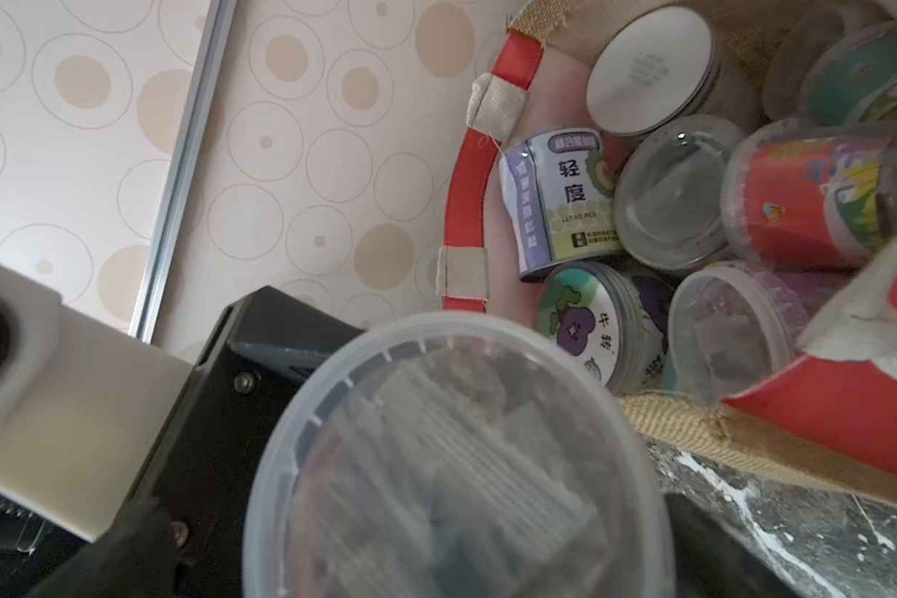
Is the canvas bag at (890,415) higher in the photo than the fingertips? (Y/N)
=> Y.
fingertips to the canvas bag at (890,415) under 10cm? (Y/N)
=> N
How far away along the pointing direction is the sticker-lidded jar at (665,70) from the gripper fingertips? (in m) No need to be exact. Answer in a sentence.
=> Ignoring sideways offset, the sticker-lidded jar at (665,70) is ahead of the fingertips along the approach axis by 0.26m.
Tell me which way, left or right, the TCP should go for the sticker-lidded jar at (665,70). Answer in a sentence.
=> Horizontally, the sticker-lidded jar at (665,70) is offset from the gripper to the right.
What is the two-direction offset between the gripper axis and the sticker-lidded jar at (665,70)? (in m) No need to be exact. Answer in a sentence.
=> It's 0.16m to the right and 0.04m up in the gripper's frame.
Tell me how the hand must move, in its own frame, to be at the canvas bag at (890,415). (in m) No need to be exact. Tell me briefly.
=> Shift 0.19m to the right, 0.06m down and 0.08m forward.
